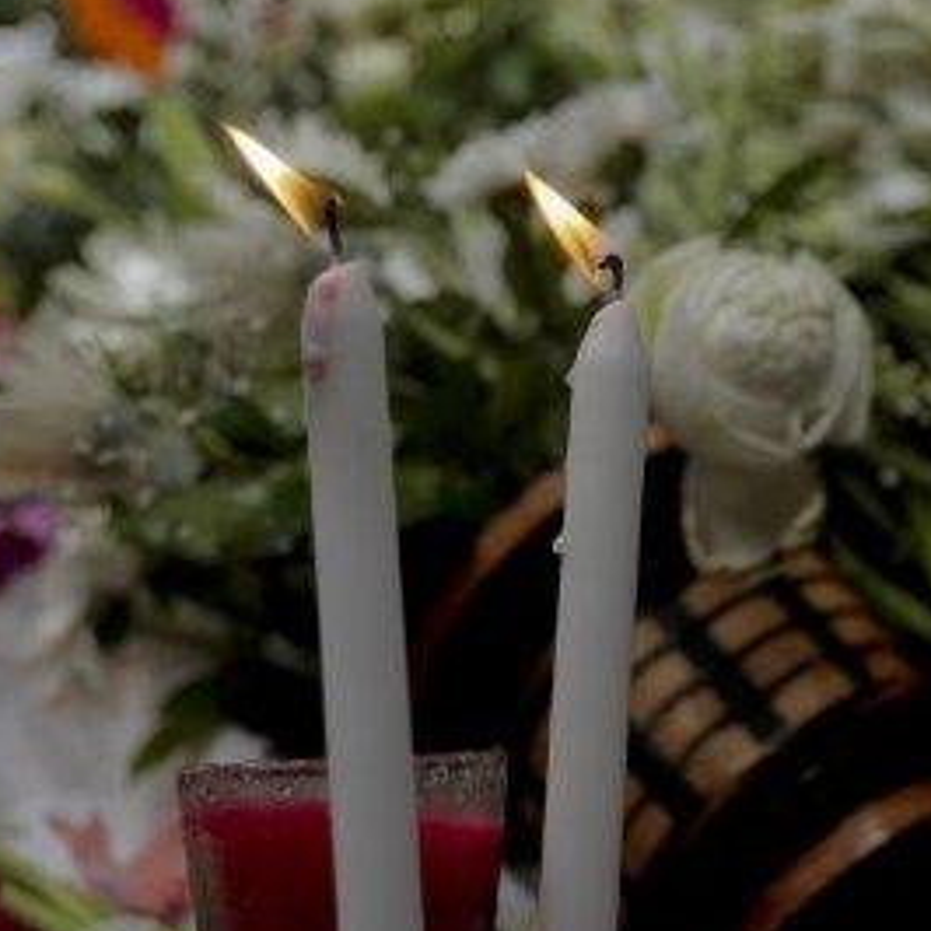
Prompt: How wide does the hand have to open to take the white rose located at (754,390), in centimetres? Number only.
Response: 5.9

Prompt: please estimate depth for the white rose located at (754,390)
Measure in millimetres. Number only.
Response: 797

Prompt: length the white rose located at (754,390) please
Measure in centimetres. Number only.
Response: 8.2

